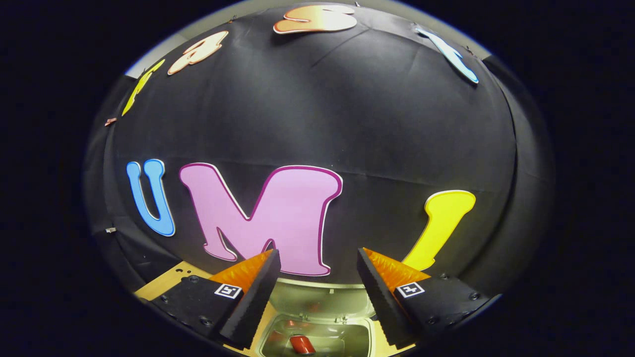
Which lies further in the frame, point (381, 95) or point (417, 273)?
point (381, 95)

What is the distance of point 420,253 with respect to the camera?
0.29 metres

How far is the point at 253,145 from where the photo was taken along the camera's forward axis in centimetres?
23.9

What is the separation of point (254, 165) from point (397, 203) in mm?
252

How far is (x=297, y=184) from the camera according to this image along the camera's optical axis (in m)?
0.25

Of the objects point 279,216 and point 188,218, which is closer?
point 279,216

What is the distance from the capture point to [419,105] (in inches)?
7.73

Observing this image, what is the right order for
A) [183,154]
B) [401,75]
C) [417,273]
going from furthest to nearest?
1. [183,154]
2. [401,75]
3. [417,273]

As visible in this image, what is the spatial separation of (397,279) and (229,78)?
0.39 metres

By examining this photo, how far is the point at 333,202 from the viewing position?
258 mm

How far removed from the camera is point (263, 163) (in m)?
0.25

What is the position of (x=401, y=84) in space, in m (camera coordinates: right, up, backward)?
(0.138, 0.186, -0.188)

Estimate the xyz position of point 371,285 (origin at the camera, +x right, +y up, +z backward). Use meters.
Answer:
(0.038, -0.082, -0.087)

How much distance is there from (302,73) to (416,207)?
32.8cm

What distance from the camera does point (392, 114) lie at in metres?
0.21

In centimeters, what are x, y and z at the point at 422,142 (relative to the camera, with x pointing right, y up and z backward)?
(17.1, 7.7, -21.4)

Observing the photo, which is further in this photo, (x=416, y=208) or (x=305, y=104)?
(x=416, y=208)

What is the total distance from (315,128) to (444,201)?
27.9cm

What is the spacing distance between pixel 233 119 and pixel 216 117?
4.3 cm

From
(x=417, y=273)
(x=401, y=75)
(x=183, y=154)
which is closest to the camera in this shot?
(x=417, y=273)

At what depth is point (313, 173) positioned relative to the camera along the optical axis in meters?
0.24

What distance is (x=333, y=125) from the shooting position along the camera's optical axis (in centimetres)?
22.4

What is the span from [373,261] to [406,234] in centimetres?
21.2
